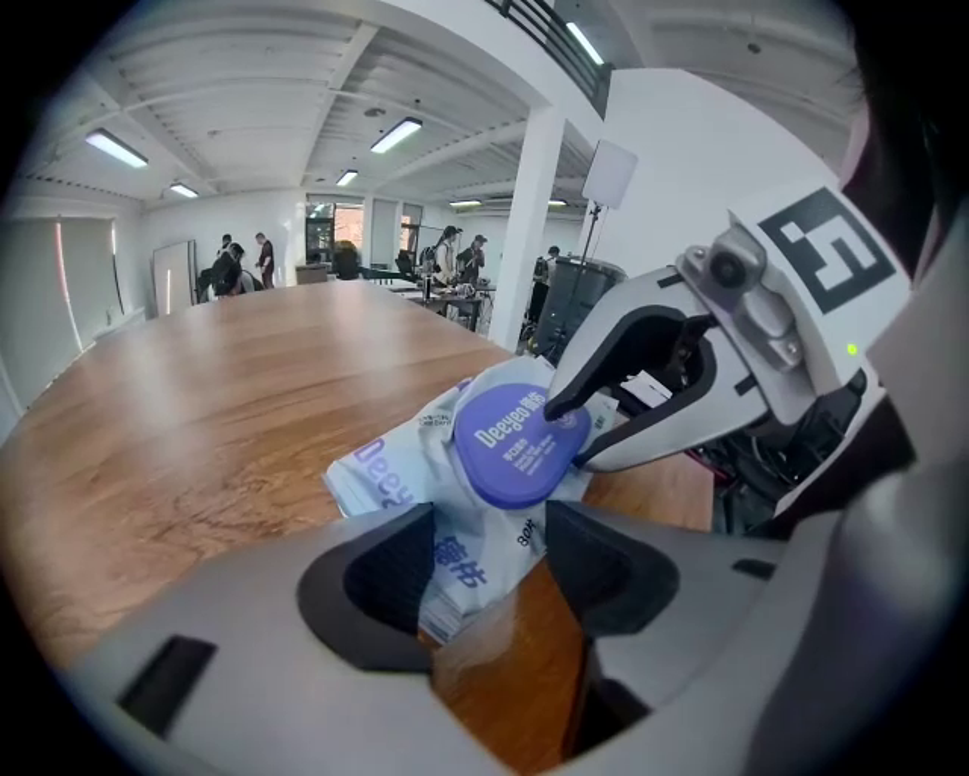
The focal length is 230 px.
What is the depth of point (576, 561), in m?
0.07
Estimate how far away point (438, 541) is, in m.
0.09
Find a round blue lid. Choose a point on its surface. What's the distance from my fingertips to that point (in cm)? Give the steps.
Where the fingertips would meet: pixel (504, 494), depth ≈ 11.0 cm
Round blue lid: pixel (517, 456), depth ≈ 12.0 cm
Forward = object depth − fingertip depth = 12.0 − 11.0 = 1.0 cm
Right of the fingertips ≈ 0.7 cm
Down from the fingertips ≈ -1.7 cm
Straight-line distance = √(forward² + right² + down²) = √(1.0² + 0.7² + (-1.7)²) = 2.1 cm
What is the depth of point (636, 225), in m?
1.74
